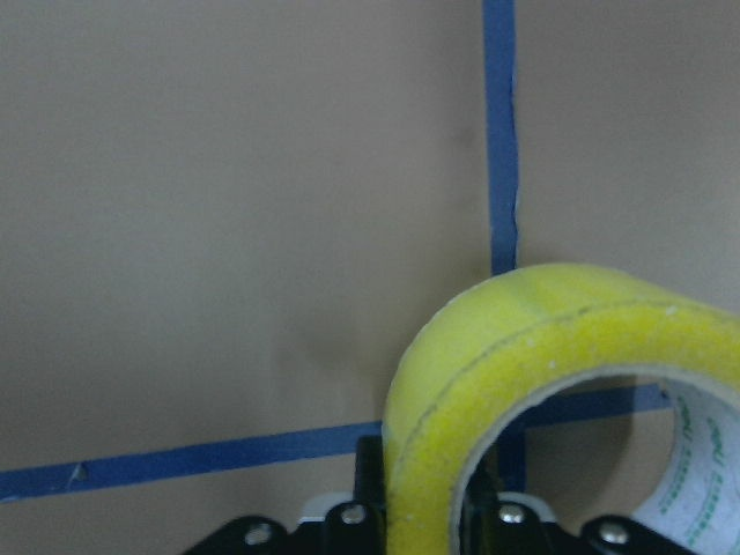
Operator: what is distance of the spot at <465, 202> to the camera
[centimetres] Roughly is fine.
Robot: 21 centimetres.
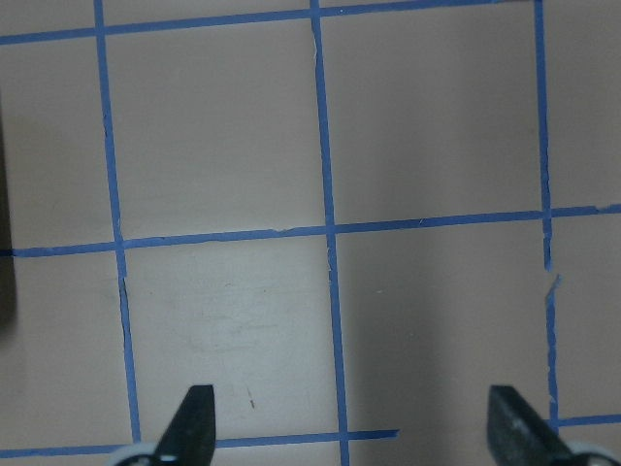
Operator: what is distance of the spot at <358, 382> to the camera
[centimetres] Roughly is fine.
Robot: 52 centimetres.
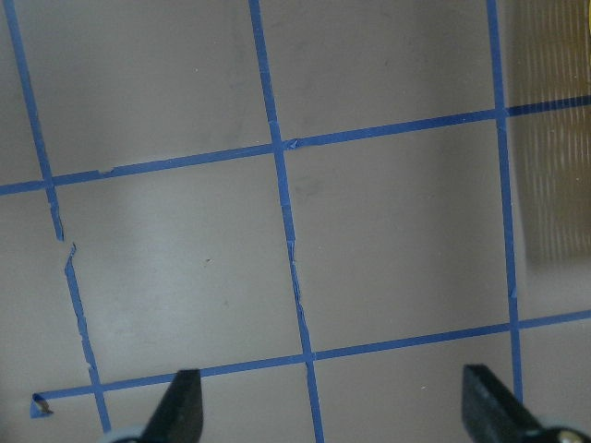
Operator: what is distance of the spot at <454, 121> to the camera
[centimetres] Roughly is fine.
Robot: 45 centimetres.
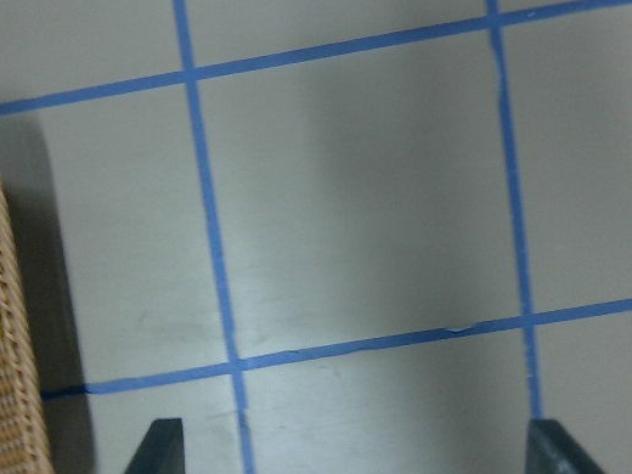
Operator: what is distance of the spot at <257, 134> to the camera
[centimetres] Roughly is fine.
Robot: 45 centimetres.
